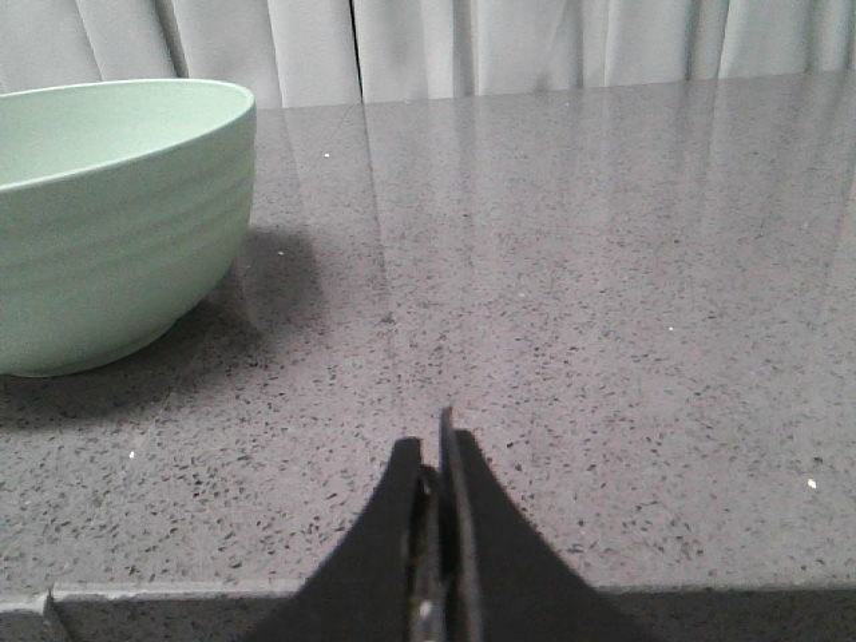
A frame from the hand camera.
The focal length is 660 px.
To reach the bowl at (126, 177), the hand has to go left.
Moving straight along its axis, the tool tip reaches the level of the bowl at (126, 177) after 120 mm.
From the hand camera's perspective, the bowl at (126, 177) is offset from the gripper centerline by 34 mm up.
